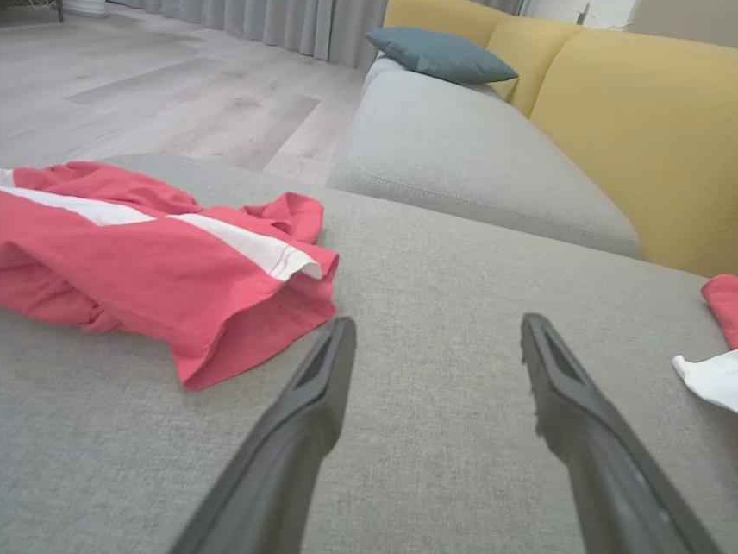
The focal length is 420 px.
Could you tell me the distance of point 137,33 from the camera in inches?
107.46

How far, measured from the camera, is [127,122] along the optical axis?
4.943ft

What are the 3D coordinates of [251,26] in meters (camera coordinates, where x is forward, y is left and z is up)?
(3.458, 0.900, 1.945)

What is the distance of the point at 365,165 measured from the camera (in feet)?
2.196

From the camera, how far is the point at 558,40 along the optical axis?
4.849ft

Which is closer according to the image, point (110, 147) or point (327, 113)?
point (110, 147)

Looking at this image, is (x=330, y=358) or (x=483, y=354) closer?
(x=330, y=358)

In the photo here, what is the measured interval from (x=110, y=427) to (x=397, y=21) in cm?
293.2

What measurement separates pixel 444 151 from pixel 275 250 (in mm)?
559

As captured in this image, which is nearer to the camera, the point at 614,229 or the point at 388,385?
the point at 388,385

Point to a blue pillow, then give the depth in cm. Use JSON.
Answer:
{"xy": [440, 53], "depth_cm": 158.4}

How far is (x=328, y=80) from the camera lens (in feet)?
9.388

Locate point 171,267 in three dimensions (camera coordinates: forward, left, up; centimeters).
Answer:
(22.6, 9.7, 0.5)

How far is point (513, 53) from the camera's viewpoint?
192.4 centimetres

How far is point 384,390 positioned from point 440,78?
1.579m

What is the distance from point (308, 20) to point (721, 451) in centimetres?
385.8

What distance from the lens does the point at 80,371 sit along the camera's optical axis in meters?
0.222

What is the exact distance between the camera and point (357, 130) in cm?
82.0

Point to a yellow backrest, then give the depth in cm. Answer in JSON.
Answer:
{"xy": [728, 135], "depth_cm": 59.0}
